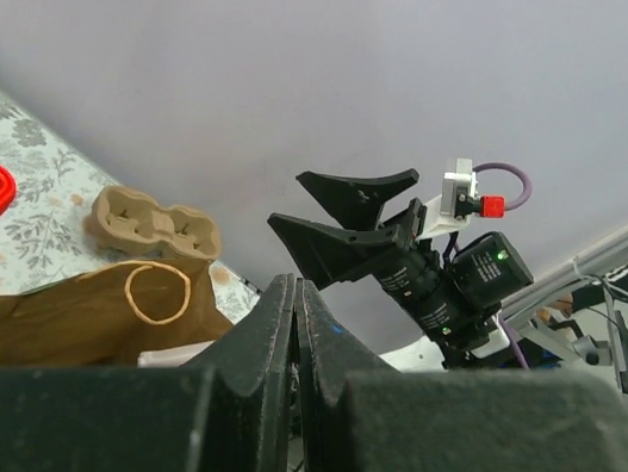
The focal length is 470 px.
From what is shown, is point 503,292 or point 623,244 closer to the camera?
point 503,292

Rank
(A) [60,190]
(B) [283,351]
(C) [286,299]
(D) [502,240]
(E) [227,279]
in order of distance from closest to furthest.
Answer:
1. (B) [283,351]
2. (C) [286,299]
3. (D) [502,240]
4. (A) [60,190]
5. (E) [227,279]

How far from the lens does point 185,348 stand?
0.39m

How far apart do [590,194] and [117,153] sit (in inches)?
31.92

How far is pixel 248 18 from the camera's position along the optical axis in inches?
26.94

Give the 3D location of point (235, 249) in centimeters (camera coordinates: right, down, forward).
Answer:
(-15.5, 2.7, 92.0)

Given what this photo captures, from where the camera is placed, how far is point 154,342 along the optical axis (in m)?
0.39

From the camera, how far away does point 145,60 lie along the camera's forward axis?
742 mm

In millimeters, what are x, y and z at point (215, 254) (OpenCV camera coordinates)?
(-166, 31, 780)

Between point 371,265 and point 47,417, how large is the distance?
1.233ft

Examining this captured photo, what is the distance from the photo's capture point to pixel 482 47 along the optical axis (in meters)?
0.66

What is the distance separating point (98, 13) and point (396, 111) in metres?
0.49

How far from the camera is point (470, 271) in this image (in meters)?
0.44

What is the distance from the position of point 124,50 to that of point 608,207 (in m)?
0.82

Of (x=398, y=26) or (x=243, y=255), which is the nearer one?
(x=398, y=26)

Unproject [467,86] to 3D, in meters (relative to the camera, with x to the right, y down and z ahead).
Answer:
(0.226, -0.220, 0.690)

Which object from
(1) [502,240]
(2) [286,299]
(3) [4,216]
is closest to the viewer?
(2) [286,299]

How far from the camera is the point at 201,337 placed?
0.40 m

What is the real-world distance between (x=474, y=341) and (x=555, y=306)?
49.2cm

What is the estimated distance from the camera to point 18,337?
39.8cm

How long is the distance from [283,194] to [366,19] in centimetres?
32.1

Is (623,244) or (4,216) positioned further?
(623,244)

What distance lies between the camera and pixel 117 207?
72.7cm
